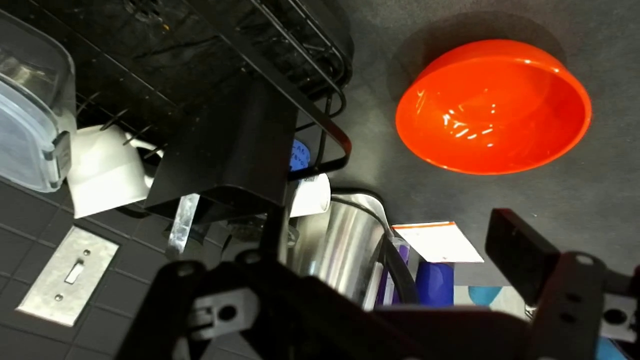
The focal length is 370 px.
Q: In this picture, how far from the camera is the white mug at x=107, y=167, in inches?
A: 16.2
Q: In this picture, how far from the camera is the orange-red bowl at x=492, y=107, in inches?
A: 13.1
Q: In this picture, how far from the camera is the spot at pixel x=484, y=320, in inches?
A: 3.6
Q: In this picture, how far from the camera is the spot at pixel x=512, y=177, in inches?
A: 16.3
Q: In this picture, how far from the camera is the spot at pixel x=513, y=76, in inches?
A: 11.8
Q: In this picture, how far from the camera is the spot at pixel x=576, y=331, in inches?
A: 3.1
